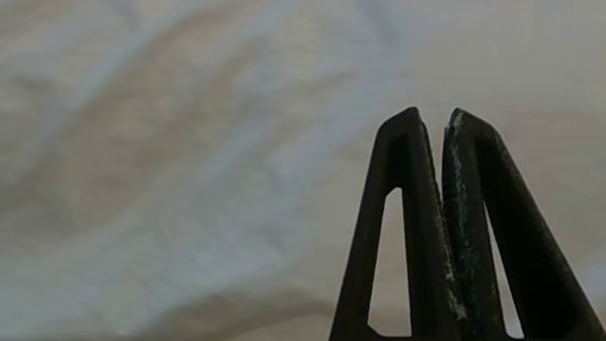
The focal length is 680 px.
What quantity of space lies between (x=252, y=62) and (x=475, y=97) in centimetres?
12.4

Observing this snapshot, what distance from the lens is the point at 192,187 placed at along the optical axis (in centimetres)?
38.6

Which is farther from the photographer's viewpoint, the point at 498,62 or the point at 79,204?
the point at 79,204

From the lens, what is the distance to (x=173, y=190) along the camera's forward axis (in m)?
0.39

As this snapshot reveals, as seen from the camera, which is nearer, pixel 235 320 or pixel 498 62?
pixel 498 62

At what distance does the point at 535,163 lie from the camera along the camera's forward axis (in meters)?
0.33

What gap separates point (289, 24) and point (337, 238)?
0.12 meters

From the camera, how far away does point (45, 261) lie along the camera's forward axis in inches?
16.18

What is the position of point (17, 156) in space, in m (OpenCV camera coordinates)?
(-0.154, -0.008, 0.397)

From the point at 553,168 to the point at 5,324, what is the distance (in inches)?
12.91

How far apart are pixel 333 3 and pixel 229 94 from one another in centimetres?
7.7

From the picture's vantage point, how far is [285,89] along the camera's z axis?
0.37 metres

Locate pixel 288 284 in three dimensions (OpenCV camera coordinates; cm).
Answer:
(-0.6, 5.8, 35.3)

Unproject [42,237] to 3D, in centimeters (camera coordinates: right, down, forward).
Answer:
(-14.4, 3.7, 40.6)

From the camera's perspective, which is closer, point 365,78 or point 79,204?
point 365,78

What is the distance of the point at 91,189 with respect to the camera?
396mm

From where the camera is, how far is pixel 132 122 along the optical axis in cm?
38.9

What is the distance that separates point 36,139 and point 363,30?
0.19 m

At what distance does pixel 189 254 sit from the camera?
1.265 feet

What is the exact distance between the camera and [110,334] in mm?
408

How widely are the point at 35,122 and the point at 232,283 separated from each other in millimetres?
140
